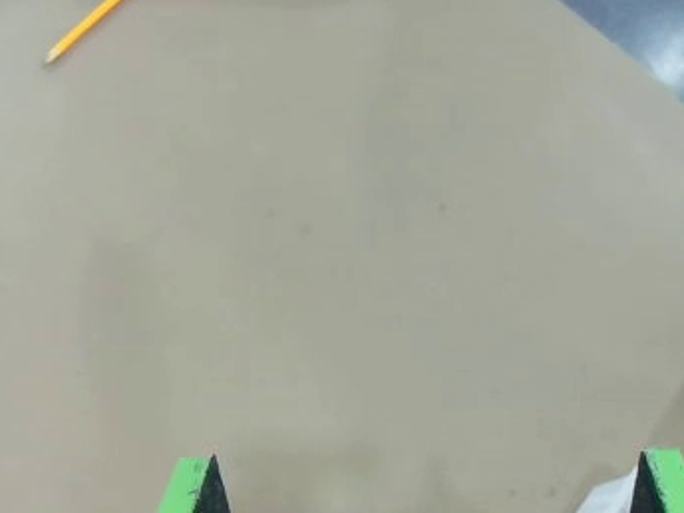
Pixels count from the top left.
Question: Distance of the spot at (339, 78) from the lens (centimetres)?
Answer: 49.2 centimetres

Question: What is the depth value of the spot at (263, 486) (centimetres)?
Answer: 40.5 centimetres

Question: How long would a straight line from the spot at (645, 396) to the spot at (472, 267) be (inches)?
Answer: 5.6 inches

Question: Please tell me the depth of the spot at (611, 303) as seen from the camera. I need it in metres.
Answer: 0.454 metres

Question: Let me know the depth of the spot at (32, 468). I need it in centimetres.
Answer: 39.8 centimetres

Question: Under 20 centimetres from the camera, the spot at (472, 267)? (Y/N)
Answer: N

